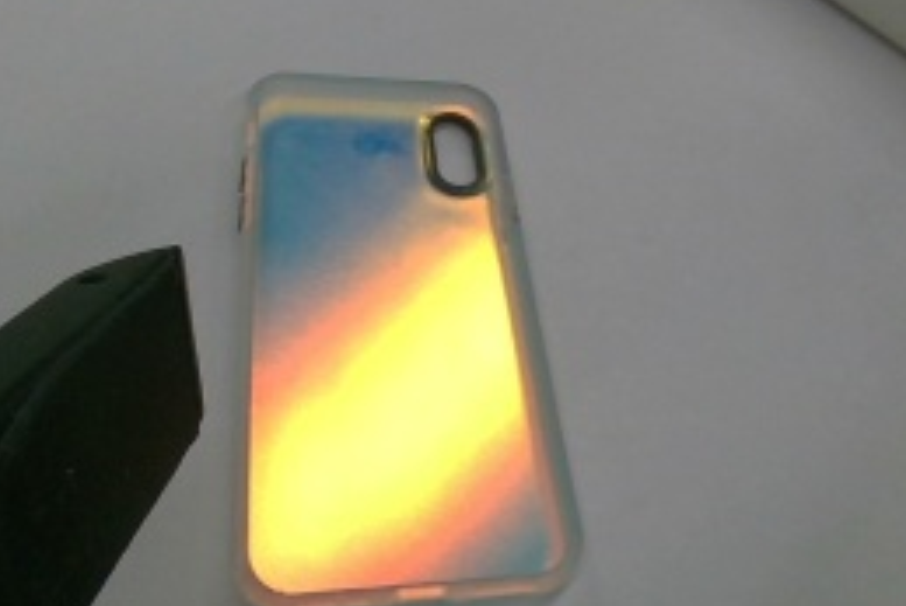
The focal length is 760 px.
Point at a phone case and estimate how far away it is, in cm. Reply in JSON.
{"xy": [404, 478], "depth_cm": 17.2}
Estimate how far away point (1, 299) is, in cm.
17.3
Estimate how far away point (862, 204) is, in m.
0.27
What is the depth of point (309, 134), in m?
0.22
